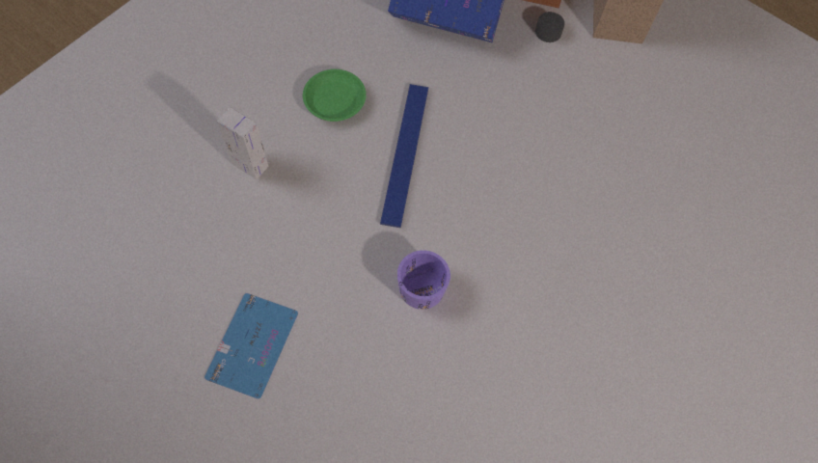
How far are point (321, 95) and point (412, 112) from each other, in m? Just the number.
0.097
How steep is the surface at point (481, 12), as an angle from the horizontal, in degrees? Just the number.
35
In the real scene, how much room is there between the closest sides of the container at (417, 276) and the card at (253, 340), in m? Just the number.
0.095
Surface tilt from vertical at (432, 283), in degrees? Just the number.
90
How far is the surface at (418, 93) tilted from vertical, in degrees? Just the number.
90
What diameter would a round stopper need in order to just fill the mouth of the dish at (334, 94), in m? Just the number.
0.060
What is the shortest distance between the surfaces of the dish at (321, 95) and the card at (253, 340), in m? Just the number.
0.196
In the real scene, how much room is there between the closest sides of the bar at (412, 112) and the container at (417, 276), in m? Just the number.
0.043
